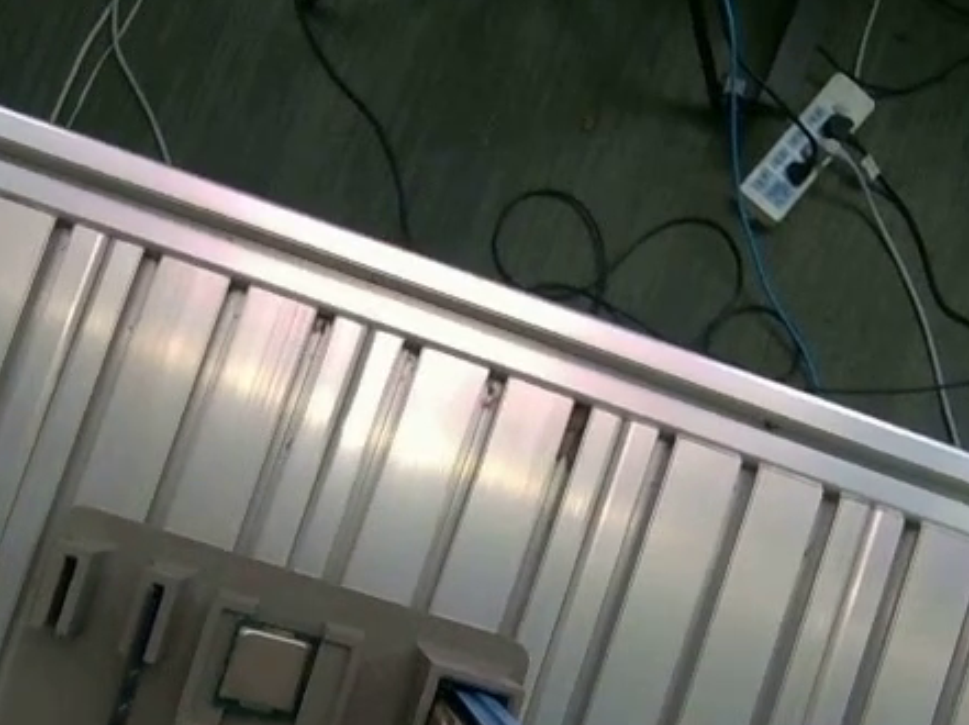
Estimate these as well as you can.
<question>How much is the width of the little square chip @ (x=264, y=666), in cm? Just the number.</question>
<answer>3.1</answer>
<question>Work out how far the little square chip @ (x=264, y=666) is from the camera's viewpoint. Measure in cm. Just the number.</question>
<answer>35.7</answer>
